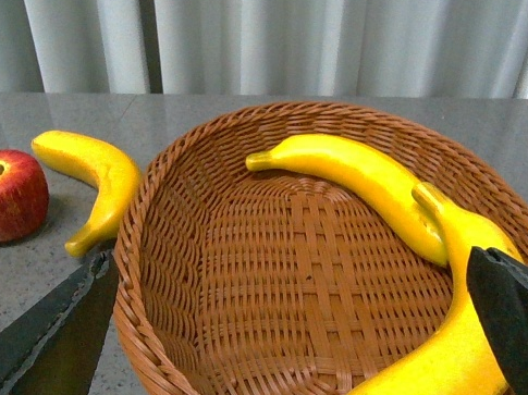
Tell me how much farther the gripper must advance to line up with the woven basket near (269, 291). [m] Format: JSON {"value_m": 0.127}
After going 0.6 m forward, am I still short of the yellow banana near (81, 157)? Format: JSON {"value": false}
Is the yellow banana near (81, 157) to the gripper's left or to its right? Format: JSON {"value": "left"}
